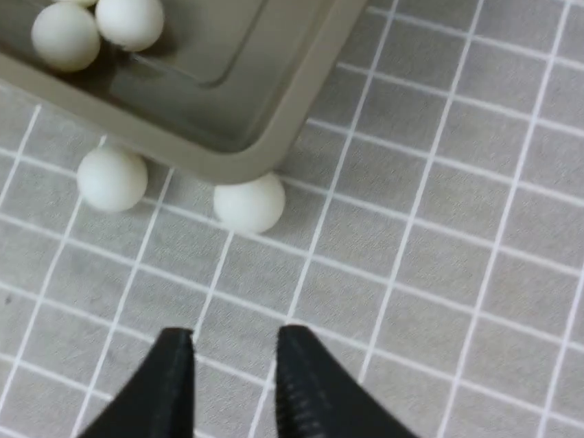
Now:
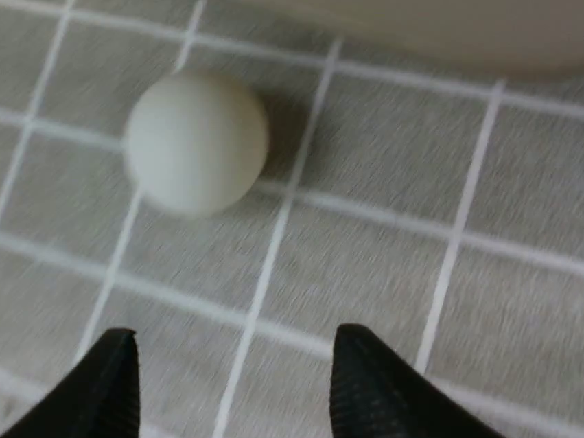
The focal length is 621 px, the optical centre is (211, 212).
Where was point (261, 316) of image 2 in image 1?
[142, 262]
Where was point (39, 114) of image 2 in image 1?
[24, 152]
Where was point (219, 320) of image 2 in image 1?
[120, 263]
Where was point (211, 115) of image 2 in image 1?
[123, 167]
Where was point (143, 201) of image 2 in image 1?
[83, 202]
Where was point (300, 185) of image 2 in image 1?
[163, 201]
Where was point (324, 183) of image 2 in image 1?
[176, 200]
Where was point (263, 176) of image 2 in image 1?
[144, 196]
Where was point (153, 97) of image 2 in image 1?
[96, 155]
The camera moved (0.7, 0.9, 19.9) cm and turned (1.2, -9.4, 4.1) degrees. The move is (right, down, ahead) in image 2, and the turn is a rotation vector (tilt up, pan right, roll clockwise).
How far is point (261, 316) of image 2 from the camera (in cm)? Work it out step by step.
Match in image 1: (142, 262)
Lens distortion: small
Without the rotation = (142, 262) rotated by (-1.2, 9.4, -4.1) degrees = (248, 276)
Shift in y = 276 - 316 = -40 px
Pixels from centre = 276 - 212 = 64 px
Depth = (focal length * move down - pixels from centre * move ahead) / shift = (621 * 0.9 - 64 * 19.9) / (-40) = (558.9 - 1273.6) / (-40) = -714.7 / (-40) = 17.9 cm
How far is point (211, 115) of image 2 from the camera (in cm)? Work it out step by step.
Match in image 1: (123, 167)
Lens distortion: small
Without the rotation = (123, 167) rotated by (-1.2, 9.4, -4.1) degrees = (223, 183)
Shift in y = 183 - 115 = 68 px
Pixels from centre = 183 - 212 = -29 px
Depth = (focal length * move down - pixels from centre * move ahead) / shift = (621 * 0.9 - (-29) * 19.9) / 68 = (558.9 - (-577.1)) / 68 = 1136 / 68 = 16.7 cm
